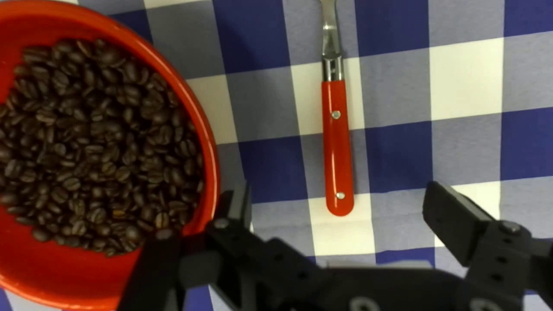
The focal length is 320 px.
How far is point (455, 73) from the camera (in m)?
0.19
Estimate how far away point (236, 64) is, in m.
0.19
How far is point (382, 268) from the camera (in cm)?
9.8
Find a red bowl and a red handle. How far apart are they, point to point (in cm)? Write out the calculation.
Red bowl: pixel (66, 277), depth ≈ 19.4 cm
Red handle: pixel (338, 175), depth ≈ 19.9 cm
Difference in the image plane ≈ 17.9 cm
Depth difference = 19.9 − 19.4 = 0.5 cm
Total distance = √(difference in the image plane² + depth difference²) = √(17.9² + 0.5²) = 17.9 cm
